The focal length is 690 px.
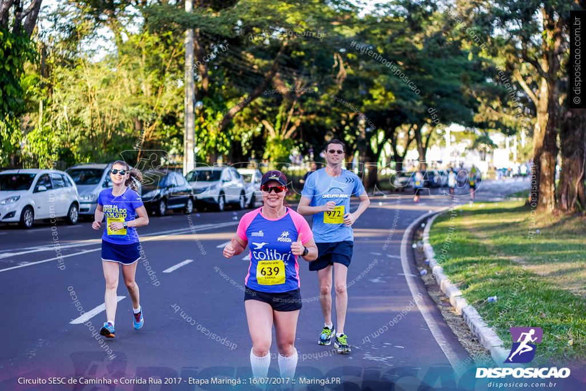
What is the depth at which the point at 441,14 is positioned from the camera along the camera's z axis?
21188 mm

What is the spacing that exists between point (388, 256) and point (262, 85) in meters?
19.8

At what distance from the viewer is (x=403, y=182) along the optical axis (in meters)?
59.4

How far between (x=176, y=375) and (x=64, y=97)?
22.5m

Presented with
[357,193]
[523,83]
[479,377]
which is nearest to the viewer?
[479,377]

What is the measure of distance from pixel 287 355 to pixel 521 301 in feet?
14.7

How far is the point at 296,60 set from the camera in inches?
1483

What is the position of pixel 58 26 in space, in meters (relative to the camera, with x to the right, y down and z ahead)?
(-8.94, -6.44, 26.41)

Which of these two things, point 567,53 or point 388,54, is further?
point 388,54

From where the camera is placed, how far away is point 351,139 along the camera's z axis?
51031mm

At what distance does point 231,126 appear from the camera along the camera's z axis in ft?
113

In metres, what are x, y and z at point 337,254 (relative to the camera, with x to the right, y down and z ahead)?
(0.45, 0.60, 7.03)

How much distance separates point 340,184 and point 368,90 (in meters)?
36.1

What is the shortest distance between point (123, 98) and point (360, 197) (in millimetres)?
21547

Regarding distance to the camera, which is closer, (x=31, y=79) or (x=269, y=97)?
(x=31, y=79)

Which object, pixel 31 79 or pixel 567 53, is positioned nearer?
pixel 567 53

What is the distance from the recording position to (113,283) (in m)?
7.09

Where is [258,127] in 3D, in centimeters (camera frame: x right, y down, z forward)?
(-224, -437, 4491)

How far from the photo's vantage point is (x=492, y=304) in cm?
854

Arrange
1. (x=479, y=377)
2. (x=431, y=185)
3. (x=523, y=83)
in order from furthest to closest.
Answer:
1. (x=431, y=185)
2. (x=523, y=83)
3. (x=479, y=377)

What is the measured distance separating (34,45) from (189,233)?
6.83 metres

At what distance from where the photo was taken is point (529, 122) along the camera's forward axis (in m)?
37.7

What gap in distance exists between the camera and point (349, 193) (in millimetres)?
7098
